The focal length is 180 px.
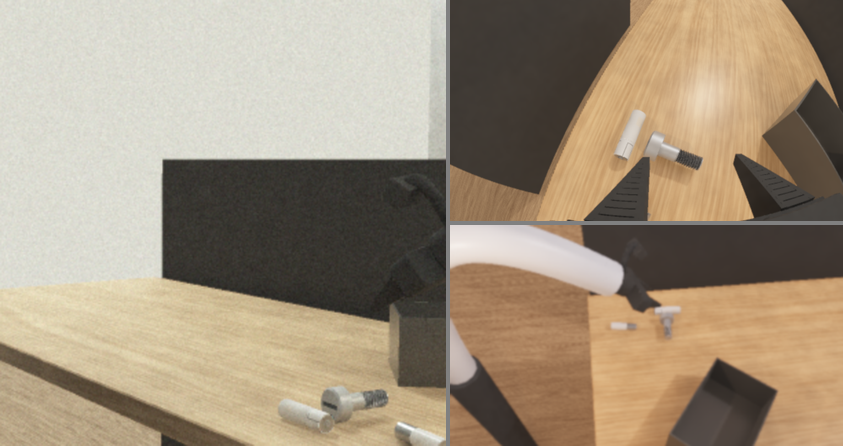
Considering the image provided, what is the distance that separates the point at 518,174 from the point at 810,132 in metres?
0.863

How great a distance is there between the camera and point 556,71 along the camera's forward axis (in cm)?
68.9

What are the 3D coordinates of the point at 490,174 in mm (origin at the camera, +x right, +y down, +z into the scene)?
(-519, 209, 409)

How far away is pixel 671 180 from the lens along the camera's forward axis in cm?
22.4

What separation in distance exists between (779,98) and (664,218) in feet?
1.061

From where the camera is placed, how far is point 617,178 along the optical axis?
222 mm

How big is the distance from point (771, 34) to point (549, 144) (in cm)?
101.1

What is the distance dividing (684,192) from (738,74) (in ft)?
0.839

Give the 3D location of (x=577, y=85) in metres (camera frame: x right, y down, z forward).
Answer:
(-0.368, -0.134, 0.912)

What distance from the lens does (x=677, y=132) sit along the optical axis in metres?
0.260

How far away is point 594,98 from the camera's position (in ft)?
0.929

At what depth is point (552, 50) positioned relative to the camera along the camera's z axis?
2.013 feet

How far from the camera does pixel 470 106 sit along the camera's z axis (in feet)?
1.037

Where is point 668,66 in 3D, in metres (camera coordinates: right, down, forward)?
(0.041, -0.082, 0.327)

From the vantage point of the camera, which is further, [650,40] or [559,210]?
[650,40]

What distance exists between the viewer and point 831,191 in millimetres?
147

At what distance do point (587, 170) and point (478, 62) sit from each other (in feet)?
1.378

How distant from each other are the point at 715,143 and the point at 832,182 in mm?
206

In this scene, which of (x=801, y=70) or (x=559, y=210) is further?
(x=801, y=70)

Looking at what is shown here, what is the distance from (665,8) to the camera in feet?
1.477
